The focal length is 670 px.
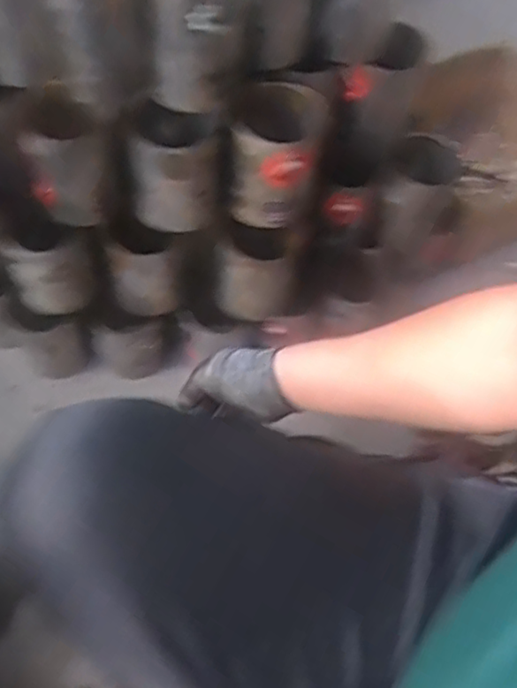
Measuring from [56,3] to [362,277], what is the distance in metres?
0.522

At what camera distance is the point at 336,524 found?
1.408ft

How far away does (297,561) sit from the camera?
410 mm

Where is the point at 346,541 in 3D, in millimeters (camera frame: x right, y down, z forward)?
(54, 123, 424)

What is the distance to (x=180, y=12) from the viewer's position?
57.1cm

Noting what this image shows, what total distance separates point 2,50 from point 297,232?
1.229 ft

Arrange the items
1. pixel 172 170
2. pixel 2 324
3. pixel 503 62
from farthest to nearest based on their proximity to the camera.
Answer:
pixel 503 62 > pixel 2 324 > pixel 172 170

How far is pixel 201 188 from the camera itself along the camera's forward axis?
28.62 inches

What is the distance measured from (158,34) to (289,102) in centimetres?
16.8

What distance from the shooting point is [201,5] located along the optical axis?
57.1 centimetres

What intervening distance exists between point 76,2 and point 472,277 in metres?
0.697

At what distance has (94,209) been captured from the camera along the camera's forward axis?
0.739m

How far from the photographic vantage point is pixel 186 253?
0.852 m

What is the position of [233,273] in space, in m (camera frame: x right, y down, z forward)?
(-0.030, -0.084, 0.787)

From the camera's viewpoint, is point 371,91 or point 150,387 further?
point 150,387

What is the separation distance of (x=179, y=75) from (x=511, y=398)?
0.421 metres

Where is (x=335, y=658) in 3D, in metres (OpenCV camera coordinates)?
(0.044, 0.180, 0.393)

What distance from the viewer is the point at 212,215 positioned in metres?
0.748

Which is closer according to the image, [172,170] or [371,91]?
[172,170]

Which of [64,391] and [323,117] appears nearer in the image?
[323,117]

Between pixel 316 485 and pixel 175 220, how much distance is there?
403 mm

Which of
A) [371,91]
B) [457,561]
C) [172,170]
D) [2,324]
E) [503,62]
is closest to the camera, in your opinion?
[457,561]

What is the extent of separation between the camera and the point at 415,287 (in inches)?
38.56
